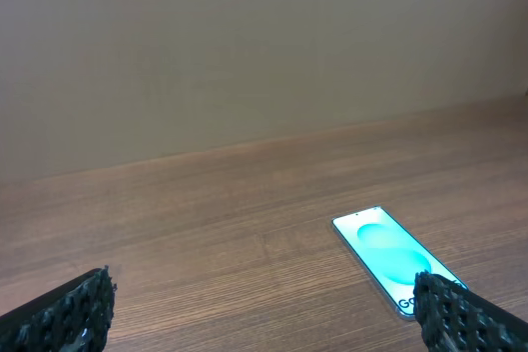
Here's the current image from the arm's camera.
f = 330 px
Need depth of the phone from the camera. Report lengths in millimetres. Answer in a sentence. Answer: In this image, the depth of the phone is roughly 329 millimeters.
I'm aiming for the phone: left or right from here? Answer in a sentence. Answer: The lateral correction needed for the phone is to the right.
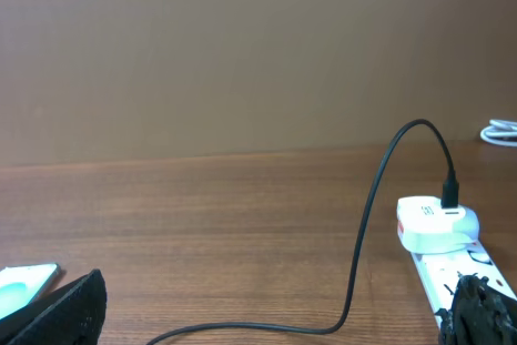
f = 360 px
Need depth of the phone at x=18, y=284 from the camera. Report lengths in millimetres. Answer in a sentence. Answer: In this image, the depth of the phone at x=18, y=284 is roughly 359 millimeters.
I'm aiming for the white adapter at x=439, y=230: left or right from here? Answer in a sentence. Answer: The lateral correction needed for the white adapter at x=439, y=230 is to the right.
